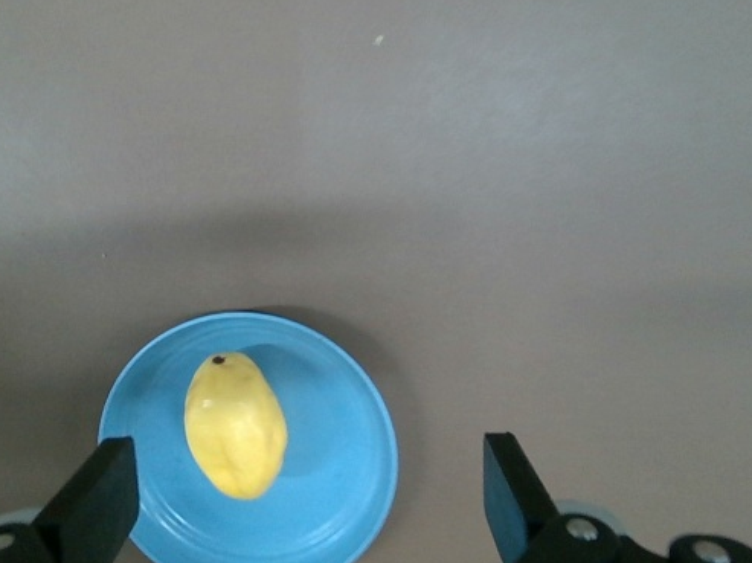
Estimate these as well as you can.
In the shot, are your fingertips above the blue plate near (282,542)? Yep.
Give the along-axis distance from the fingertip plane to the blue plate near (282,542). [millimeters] 228 mm in the pointing direction.
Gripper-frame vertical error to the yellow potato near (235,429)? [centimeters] It's 7.9 cm down.
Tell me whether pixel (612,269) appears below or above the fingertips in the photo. In the photo, pixel (612,269) is above the fingertips.
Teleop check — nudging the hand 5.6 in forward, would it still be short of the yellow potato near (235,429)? yep
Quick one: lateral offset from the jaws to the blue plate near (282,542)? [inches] Best guess: 1.3 in left.
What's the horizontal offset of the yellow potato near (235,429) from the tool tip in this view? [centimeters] Should be 5.6 cm left.
